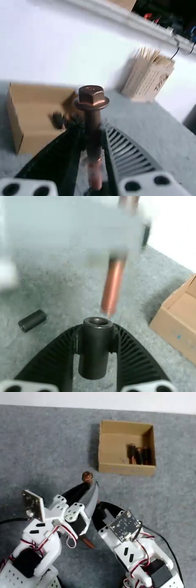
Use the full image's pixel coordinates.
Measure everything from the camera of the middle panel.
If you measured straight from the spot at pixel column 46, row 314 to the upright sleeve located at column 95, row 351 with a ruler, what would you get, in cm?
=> around 17.8 centimeters
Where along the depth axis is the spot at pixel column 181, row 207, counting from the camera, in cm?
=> around 40.9 centimeters
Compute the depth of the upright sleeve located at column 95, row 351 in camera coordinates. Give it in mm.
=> around 116 millimeters
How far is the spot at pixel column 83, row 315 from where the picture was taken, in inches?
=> around 11.3 inches
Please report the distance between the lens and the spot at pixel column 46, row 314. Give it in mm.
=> around 278 millimeters
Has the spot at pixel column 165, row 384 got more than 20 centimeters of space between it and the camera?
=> no
